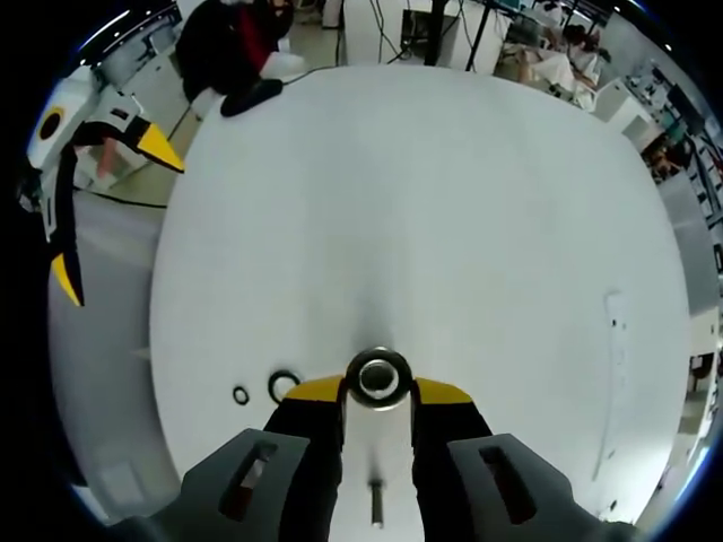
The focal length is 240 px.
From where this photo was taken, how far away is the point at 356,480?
Around 156 millimeters.
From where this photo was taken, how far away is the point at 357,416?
Around 173 millimeters.
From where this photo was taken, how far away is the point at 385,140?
Around 243 millimeters.
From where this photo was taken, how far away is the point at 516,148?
Around 246 millimeters.
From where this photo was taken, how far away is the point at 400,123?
Around 252 millimeters.
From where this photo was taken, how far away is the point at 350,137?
Around 246 millimeters.
